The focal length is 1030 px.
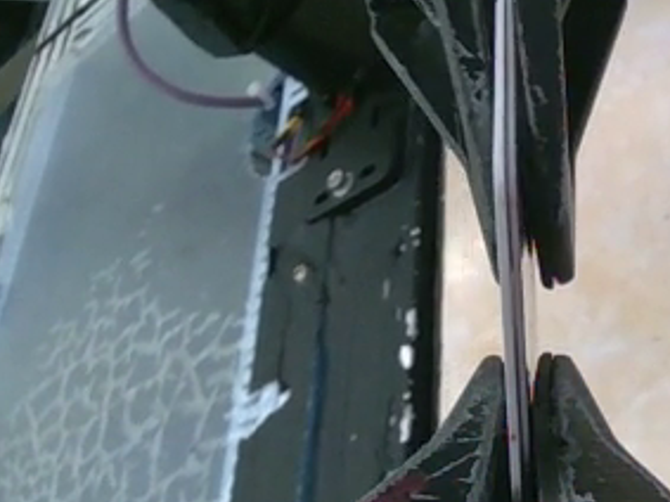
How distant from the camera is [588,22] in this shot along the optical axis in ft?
0.606

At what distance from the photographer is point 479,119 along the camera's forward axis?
0.491ft

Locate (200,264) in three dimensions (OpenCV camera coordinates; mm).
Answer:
(-75, 7, 638)

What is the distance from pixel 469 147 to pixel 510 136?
18mm

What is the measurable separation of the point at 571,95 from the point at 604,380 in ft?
0.678

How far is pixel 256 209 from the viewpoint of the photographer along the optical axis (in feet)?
2.007

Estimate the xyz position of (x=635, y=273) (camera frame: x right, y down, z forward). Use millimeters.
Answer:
(112, 8, 367)

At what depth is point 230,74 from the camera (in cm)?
73.0

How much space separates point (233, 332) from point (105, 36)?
49.2 cm

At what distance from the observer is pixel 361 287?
501 millimetres

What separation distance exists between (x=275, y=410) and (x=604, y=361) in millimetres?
195

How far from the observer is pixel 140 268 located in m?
0.699

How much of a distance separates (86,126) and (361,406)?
525mm

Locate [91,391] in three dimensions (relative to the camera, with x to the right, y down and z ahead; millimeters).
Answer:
(-144, 86, 678)

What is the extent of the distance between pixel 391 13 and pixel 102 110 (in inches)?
28.95

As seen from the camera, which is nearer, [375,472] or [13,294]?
[375,472]

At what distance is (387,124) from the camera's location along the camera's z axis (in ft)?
1.741

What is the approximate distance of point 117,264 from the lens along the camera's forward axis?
2.405 feet

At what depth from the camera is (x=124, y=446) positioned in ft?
2.014
